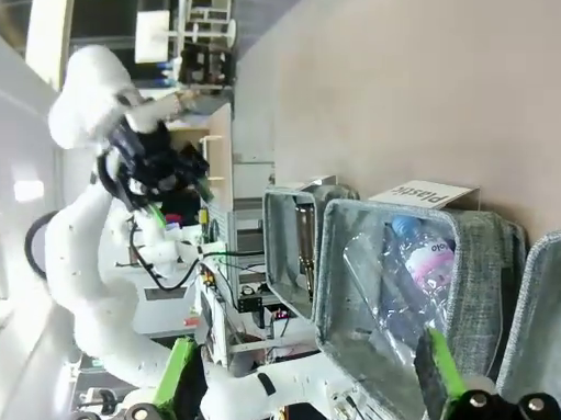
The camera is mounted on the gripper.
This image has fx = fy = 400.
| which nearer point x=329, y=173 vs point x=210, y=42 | Point x=329, y=173 |
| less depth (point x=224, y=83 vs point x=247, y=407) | Point x=247, y=407 |
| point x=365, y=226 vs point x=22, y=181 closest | Point x=365, y=226 |
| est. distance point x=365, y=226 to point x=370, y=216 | 19 mm |
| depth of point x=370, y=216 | 575 mm |
